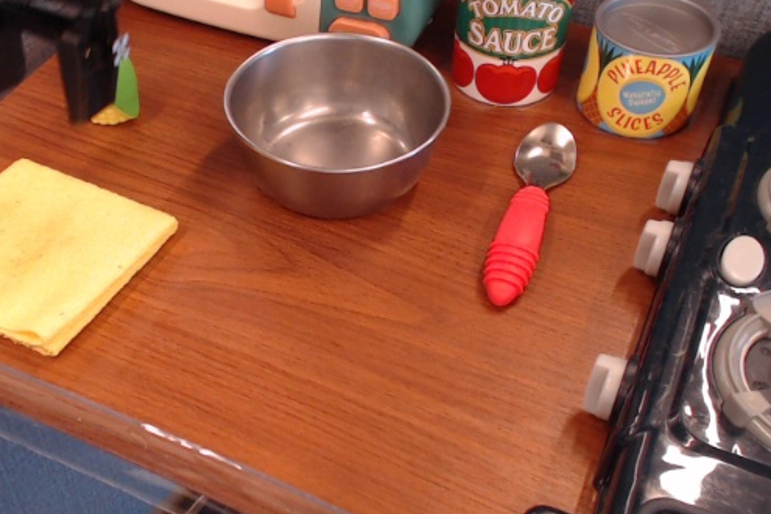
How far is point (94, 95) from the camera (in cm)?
45.5
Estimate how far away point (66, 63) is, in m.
0.431
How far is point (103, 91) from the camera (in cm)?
46.0
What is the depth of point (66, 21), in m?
0.437
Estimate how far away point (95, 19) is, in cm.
42.5
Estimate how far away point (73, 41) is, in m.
0.421
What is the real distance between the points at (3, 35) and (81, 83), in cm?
6.7
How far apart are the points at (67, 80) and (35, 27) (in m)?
0.031
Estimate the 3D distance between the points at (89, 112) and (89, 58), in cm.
3.1
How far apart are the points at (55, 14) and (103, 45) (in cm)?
3.5
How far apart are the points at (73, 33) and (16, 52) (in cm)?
7.4
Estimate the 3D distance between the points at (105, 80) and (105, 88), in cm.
0.4
